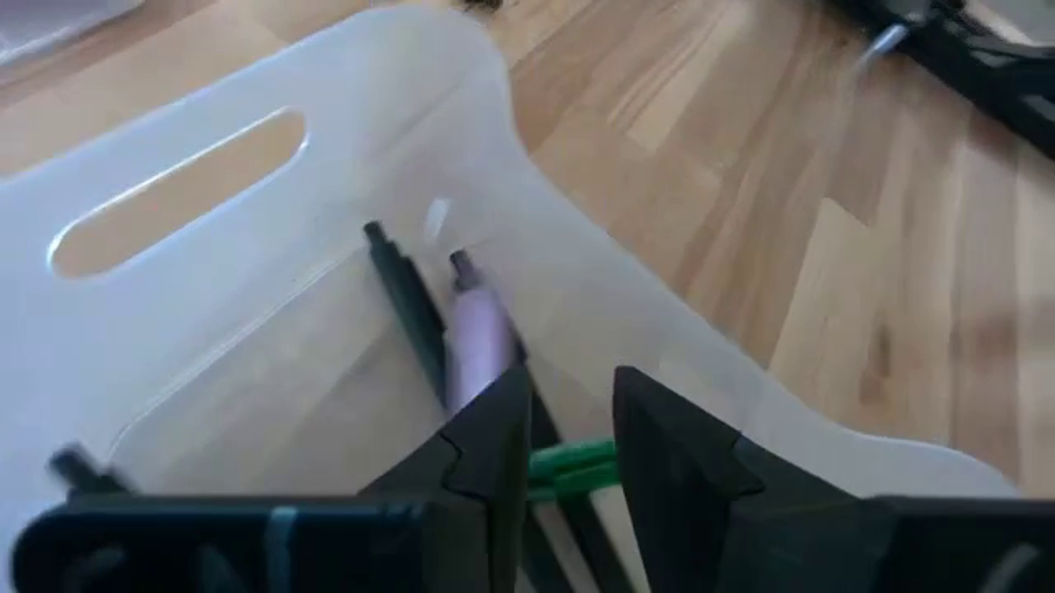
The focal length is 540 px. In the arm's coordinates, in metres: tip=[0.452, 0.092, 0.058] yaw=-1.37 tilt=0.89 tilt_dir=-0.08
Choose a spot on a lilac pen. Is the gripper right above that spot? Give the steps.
Lilac pen: pixel (480, 366)
Where the gripper would land: (493, 464)
Offset right in the picture ≈ -0.009 m
Offset up in the picture ≈ 0.026 m
Picture right, in the arm's axes = (cos(yaw), sin(yaw)) = (cos(-1.37), sin(-1.37)) = (0.199, -0.980)
Picture up, in the arm's axes = (-sin(yaw), cos(yaw)) = (0.980, 0.199)
Move = offset right · picture right + offset up · picture up = -0.009 · (0.199, -0.980) + 0.026 · (0.980, 0.199) = (0.024, 0.014) m
New position = tip + move = (0.452, 0.092) + (0.024, 0.014) = (0.476, 0.106) m
Distance to move = √(0.024² + 0.014²) = 0.028 m
Lined up (within 0.02 m)? 0.028 ≥ 0.02, so no
